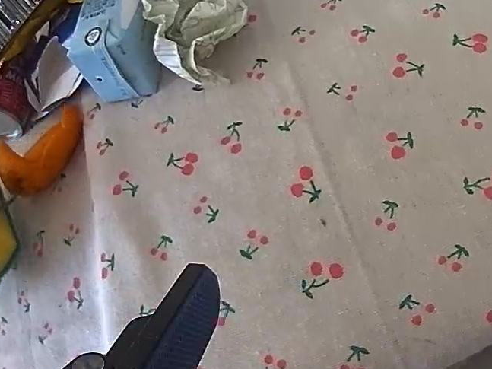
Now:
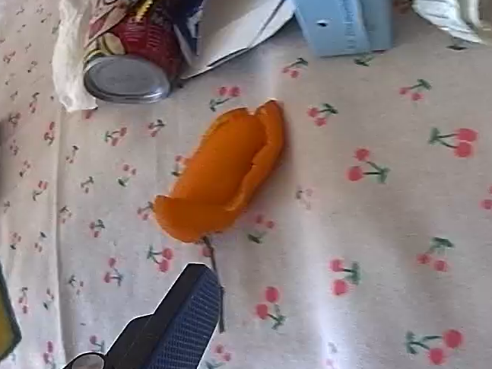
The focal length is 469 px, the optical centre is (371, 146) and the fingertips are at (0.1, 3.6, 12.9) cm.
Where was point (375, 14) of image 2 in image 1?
[130, 69]
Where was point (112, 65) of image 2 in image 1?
out of view
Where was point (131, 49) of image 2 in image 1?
out of view
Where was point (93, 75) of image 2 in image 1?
out of view
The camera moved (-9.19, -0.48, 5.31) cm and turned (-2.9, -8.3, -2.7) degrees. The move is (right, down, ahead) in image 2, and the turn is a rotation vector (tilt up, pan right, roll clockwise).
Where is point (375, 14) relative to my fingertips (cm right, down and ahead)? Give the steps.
Same point in image 1: (130, 69)
Lens distortion: too large to triangulate
Depth by eye ≈ 17.8 cm
Right of the camera ≈ 0.1 cm
Down from the camera ≈ -5.2 cm
From the fingertips = (right, down, depth) - fingertips = (0.1, -5.2, 17.8) - (0.1, 3.6, 12.9) = (0.0, -8.8, 4.9) cm
Between the fingers? no
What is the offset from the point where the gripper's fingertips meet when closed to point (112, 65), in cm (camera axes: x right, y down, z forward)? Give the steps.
Same point in image 1: out of view, so can't triangulate
Depth by eye ≈ 21.3 cm
Right of the camera ≈ -13.4 cm
Down from the camera ≈ -4.2 cm
From the fingertips = (right, down, depth) - fingertips = (-13.4, -4.2, 21.3) - (0.1, 3.6, 12.9) = (-13.5, -7.8, 8.4) cm
Between the fingers? no
